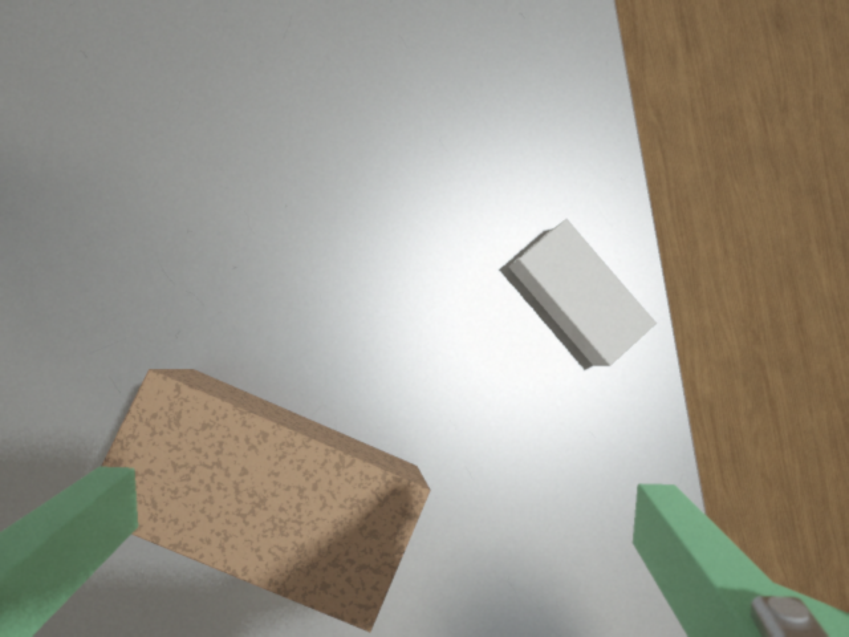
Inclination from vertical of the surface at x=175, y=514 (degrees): 90
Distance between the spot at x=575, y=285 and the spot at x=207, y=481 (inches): 7.2
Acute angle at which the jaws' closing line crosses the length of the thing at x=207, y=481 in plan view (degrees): 22
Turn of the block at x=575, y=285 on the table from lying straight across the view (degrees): 49
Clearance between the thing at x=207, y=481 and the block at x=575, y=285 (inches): 4.0
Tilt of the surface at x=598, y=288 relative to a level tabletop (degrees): 0
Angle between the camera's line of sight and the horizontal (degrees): 83
